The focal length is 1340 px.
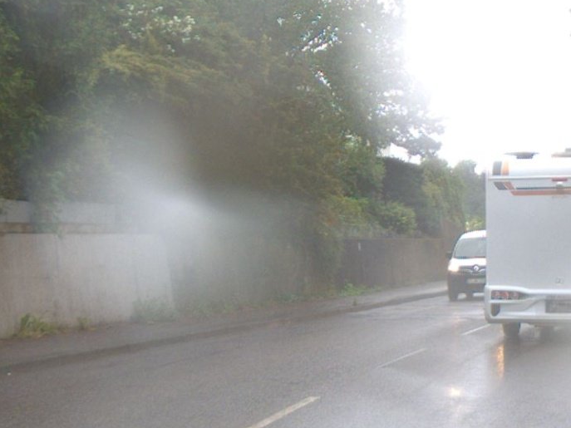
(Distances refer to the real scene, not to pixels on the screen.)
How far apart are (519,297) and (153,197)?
29.1 ft

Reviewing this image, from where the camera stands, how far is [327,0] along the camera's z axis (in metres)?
31.1

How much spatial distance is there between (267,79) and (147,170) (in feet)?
16.2

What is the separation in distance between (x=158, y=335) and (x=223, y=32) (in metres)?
11.0

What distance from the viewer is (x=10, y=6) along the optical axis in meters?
17.1

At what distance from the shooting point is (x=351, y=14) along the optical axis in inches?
1195

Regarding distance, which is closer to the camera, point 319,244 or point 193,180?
point 193,180

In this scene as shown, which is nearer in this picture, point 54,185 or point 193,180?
point 54,185

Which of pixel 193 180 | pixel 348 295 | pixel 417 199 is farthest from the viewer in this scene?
pixel 417 199

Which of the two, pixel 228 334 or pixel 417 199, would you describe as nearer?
pixel 228 334

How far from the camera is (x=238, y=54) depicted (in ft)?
98.3

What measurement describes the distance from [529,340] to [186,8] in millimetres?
12526

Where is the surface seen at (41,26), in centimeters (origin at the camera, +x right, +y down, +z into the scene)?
(-338, -249, 1894)

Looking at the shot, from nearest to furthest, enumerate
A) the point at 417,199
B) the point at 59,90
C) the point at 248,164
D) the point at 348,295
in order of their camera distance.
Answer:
the point at 59,90 < the point at 248,164 < the point at 348,295 < the point at 417,199

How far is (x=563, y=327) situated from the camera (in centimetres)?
1881

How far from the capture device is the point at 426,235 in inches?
1948

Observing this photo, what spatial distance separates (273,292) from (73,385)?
56.0 ft

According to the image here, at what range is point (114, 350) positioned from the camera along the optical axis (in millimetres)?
17880

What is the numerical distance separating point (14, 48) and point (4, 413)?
5.57 m

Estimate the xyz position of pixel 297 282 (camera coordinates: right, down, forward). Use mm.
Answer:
(296, 1607, 33053)

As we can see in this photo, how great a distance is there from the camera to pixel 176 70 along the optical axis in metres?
26.2

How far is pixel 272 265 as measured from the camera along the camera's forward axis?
31.5 m

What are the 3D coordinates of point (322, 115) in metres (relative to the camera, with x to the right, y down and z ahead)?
(0.95, -2.36, 33.88)
